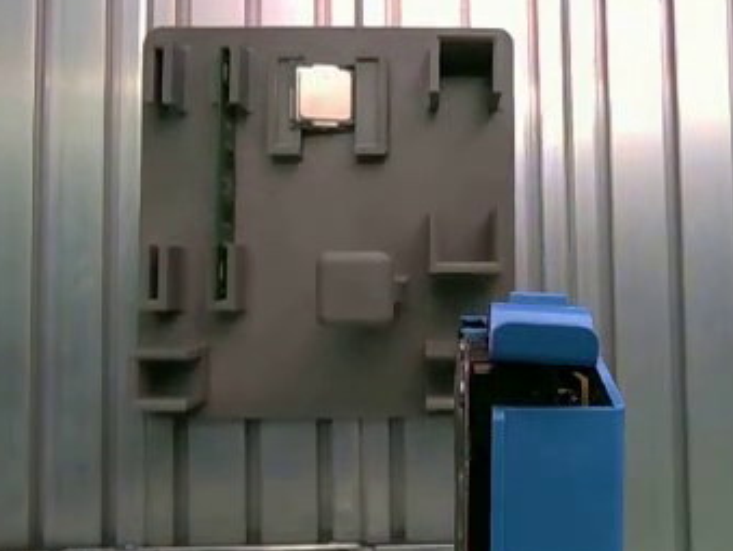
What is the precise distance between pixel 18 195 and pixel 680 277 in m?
0.37

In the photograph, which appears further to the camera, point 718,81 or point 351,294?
point 718,81

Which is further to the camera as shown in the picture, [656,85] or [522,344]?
[656,85]

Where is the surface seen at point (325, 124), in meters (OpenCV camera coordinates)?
(-0.022, -0.083, 0.471)

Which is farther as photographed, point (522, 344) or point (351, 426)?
point (351, 426)

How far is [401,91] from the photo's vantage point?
0.47 metres

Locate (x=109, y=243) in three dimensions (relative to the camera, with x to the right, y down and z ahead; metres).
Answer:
(-0.141, -0.018, 0.494)

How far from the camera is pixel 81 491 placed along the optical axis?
0.49 metres

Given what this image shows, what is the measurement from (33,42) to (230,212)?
15.3cm

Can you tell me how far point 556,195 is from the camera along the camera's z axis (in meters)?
0.47

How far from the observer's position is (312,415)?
0.47 meters

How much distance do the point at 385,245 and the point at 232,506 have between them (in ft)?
0.54

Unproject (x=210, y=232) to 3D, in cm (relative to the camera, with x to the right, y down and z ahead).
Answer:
(-8.4, -2.4, 47.9)

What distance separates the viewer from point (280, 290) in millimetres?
475

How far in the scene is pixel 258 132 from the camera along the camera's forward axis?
0.48 m

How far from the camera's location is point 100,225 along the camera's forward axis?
0.49 metres

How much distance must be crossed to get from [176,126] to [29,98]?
3.46 inches

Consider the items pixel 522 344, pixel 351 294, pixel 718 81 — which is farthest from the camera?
pixel 718 81

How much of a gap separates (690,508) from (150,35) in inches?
15.73

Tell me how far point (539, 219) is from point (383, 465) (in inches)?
6.34

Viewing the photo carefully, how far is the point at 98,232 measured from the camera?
495 mm

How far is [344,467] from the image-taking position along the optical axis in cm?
47.7

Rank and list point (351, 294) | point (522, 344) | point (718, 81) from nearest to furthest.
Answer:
point (522, 344) < point (351, 294) < point (718, 81)
